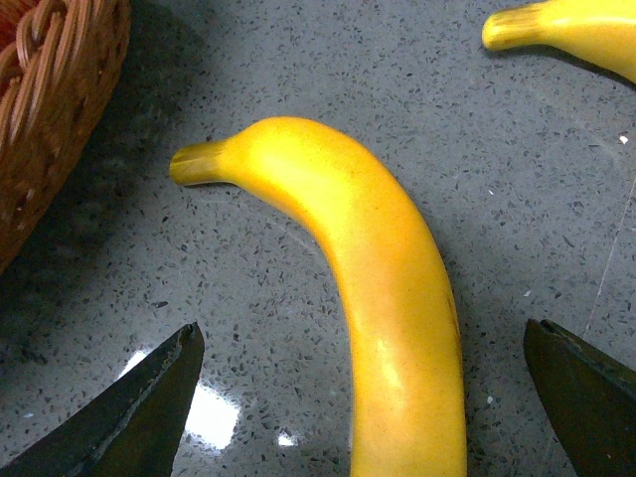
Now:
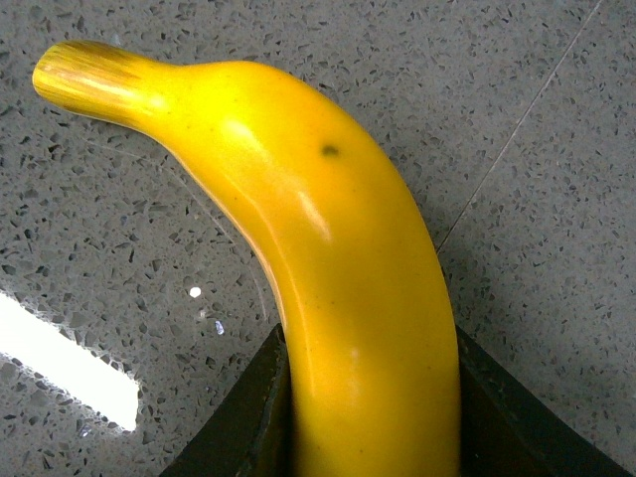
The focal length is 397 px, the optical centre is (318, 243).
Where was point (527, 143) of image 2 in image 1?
out of view
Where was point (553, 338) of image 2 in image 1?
out of view
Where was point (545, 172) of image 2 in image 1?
out of view
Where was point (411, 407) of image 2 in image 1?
out of view
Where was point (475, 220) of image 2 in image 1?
out of view
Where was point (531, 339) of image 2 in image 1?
out of view
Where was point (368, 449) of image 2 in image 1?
out of view
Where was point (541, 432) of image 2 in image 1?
on the gripper
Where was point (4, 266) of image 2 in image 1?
[435, 104]
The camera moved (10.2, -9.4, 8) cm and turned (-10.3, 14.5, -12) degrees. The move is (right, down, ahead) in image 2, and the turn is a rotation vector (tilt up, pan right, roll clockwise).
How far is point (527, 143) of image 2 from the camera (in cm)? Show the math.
In image 1: out of view, so can't triangulate
Estimated depth ≈ 13.7 cm
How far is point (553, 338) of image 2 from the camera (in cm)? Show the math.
In image 1: out of view, so can't triangulate
Estimated depth ≈ 13.0 cm
